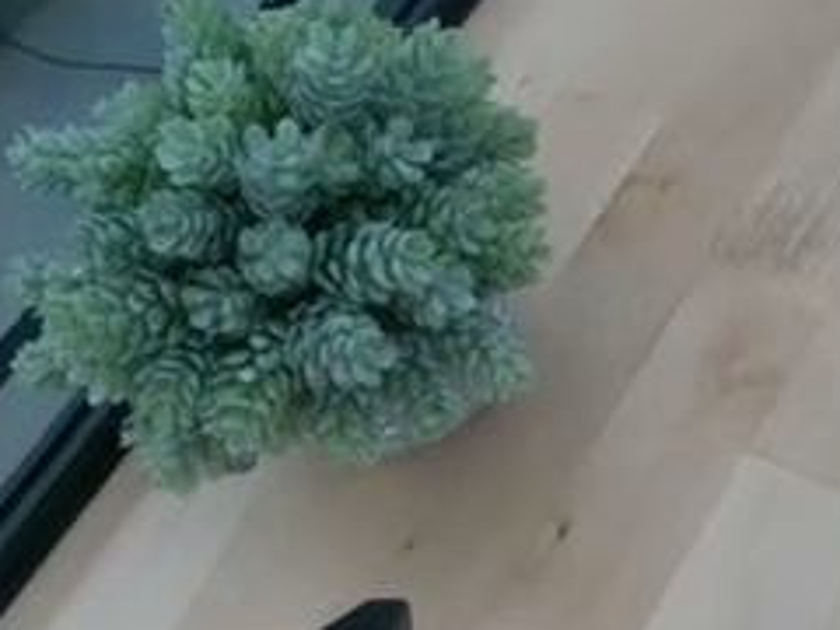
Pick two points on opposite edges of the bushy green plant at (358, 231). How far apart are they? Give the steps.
Actual size ≈ 11.9 cm
Edge pixels: (73, 239), (539, 226)
Size in pixels = sqrt((539 - 73)^2 + (239 - 226)^2) = 466 px
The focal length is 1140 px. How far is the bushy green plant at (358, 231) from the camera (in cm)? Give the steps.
Depth = focal length * actual size / size in pixels = 1140 * 11.9 / 466 = 29.1 cm
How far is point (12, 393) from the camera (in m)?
1.746
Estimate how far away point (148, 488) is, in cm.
40.4
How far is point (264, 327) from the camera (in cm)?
28.7
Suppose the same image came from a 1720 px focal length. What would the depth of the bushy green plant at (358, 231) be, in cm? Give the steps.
Depth = focal length * actual size / size in pixels = 1720 * 11.9 / 466 = 43.9 cm
